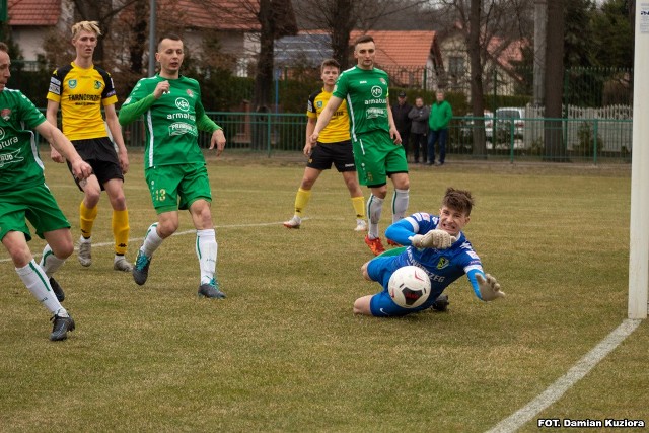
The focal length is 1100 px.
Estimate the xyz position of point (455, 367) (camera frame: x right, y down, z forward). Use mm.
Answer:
(750, 863, 6312)

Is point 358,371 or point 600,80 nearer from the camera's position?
point 358,371

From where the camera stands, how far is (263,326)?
752 cm

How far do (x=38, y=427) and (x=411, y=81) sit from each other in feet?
110

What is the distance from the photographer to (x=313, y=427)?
200 inches

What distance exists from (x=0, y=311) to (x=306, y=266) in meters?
3.47

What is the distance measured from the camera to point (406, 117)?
2998cm

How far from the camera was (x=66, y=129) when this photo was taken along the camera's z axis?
10523 millimetres

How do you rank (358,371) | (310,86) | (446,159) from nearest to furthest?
(358,371), (446,159), (310,86)

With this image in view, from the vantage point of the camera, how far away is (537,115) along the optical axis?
3519 centimetres

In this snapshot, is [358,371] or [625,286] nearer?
[358,371]

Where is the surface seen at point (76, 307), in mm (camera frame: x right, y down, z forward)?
(-1832, 674, 8164)

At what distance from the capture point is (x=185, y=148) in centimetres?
905

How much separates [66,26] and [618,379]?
4788 cm

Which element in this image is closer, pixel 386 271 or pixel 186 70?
pixel 386 271

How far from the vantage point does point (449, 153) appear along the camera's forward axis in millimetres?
32094

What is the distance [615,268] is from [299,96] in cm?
2812

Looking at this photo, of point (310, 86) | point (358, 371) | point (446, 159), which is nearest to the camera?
point (358, 371)

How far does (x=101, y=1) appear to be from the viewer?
39.2 m

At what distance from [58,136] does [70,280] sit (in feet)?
9.47

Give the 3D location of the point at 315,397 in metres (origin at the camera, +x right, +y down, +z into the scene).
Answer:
(-0.04, 0.92, 5.61)

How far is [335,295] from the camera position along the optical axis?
8883mm

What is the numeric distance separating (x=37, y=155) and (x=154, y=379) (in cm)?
223
